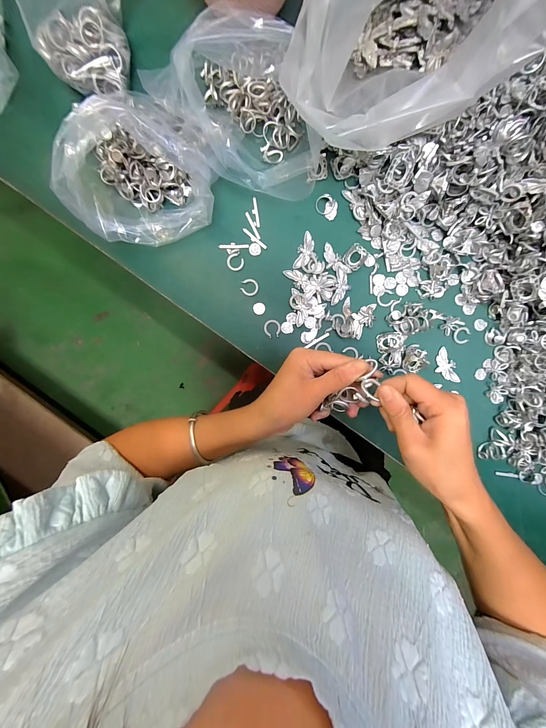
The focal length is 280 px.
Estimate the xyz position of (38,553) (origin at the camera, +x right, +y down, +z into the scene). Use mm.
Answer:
(-136, 110, 165)

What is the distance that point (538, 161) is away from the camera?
29.7 cm

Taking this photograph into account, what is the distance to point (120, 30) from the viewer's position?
329 millimetres

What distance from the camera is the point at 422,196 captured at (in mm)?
328

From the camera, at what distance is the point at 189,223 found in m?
0.340

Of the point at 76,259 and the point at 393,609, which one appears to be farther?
the point at 76,259

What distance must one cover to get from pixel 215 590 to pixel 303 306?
293 mm

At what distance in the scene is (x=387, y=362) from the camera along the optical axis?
1.192 ft

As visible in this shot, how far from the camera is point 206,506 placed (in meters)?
0.196

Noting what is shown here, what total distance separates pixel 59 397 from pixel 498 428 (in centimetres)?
128.4

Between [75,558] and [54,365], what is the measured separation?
1.117m

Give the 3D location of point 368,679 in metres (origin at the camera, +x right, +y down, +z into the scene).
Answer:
(0.051, 0.169, 0.152)

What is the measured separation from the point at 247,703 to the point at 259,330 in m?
0.310

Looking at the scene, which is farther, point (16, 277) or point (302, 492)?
point (16, 277)

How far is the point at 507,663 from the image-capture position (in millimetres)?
226

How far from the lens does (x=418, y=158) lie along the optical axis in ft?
1.034

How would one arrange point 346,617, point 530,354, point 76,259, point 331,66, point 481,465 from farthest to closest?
1. point 76,259
2. point 481,465
3. point 530,354
4. point 331,66
5. point 346,617

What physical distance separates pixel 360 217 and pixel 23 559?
43.8 cm

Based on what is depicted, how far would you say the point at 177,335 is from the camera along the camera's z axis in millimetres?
1060

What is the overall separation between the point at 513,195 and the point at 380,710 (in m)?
0.451

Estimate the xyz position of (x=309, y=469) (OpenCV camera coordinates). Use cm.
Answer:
(3.2, 9.3, 25.0)

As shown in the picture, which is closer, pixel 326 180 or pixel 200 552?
pixel 200 552

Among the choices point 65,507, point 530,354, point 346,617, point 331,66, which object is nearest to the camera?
point 346,617
